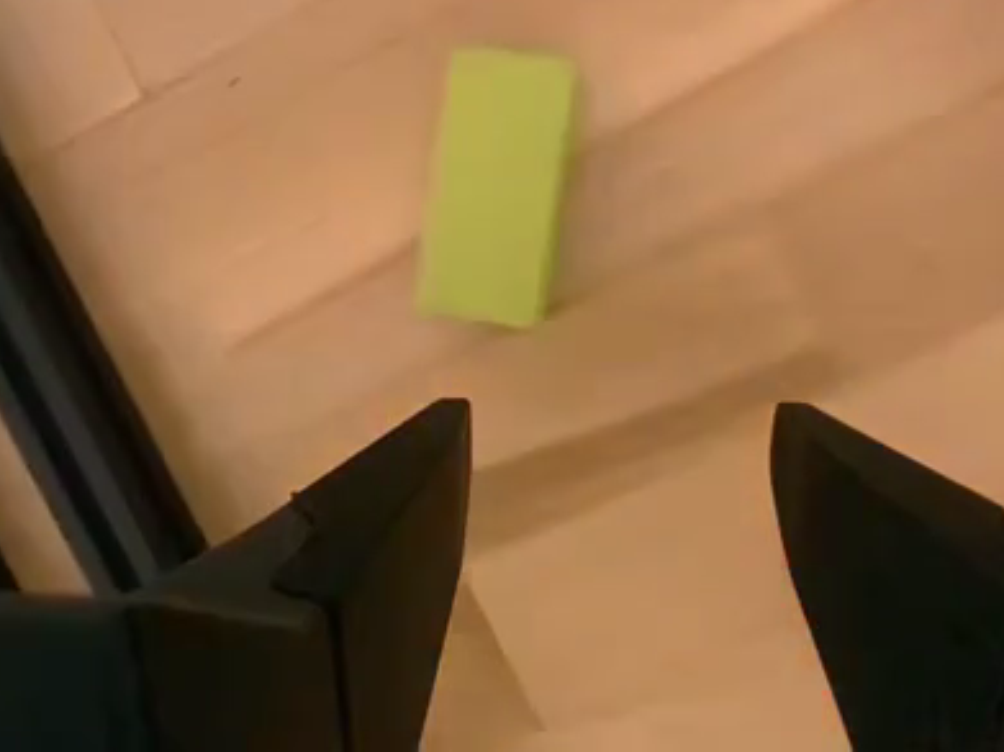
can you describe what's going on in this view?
a yellow-green rectangular block is lying on a light wooden surface with a plank pattern. two dark gripper fingers reach in from the bottom with a gap between them, and a long black bar runs along the left side.
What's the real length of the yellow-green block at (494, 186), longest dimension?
about 6.3 cm
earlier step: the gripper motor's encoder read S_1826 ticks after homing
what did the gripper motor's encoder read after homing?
it read S_1826 ticks after homing.
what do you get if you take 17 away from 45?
you get 28
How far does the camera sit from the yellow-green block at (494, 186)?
about 18.8 cm
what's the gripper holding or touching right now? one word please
nothing
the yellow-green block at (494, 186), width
about 3.1 cm
